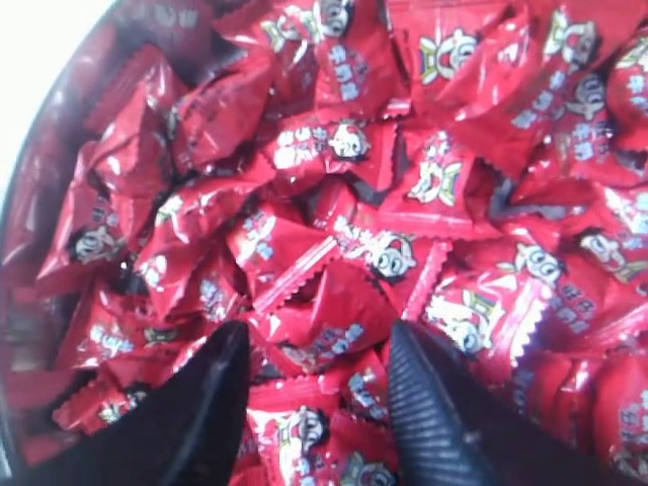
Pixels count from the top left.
Estimate how far the surface at 268,60 lies from the surface at 113,362 in the physical scene. In cm, please. Answer: About 9.2 centimeters.
What is the distance between the surface at 479,394 and the surface at 125,385, measured point to point in cm? Answer: About 9.7 centimeters.
What's the distance between the surface at 249,255 and the surface at 292,200 in cm? Answer: About 2.0 centimeters.
depth from camera for the surface at 249,255
In cm, please. Answer: About 13.7 centimeters.
Give me the depth of the surface at 268,60. In cm, please. Answer: About 13.5 centimeters.
How far off is the surface at 113,362 from whoever took this picture in cm? Answer: About 13.6 centimeters.
From this vantage point, how far off is the surface at 479,394 in cm? Answer: About 8.3 centimeters.
